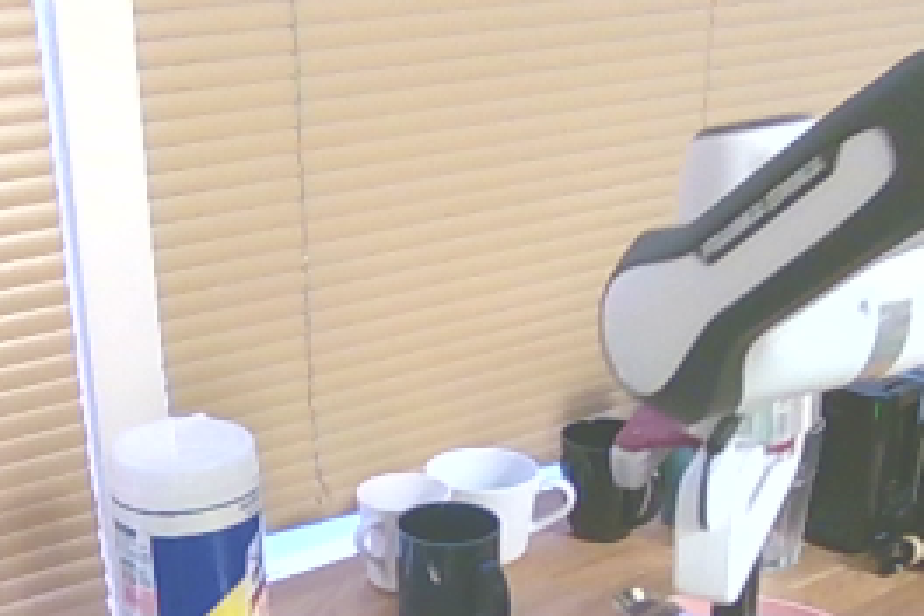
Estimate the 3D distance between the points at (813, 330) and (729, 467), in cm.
12.3
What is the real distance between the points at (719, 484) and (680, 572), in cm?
5.5
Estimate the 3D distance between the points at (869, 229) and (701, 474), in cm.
22.5
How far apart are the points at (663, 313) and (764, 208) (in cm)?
7.9
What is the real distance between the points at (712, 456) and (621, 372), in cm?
9.4
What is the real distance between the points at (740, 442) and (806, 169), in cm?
25.6
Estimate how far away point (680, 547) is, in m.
0.780
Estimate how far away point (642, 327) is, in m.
0.673
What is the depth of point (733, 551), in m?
0.767
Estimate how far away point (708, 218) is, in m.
0.630
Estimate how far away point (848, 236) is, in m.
0.555
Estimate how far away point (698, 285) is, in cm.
64.0
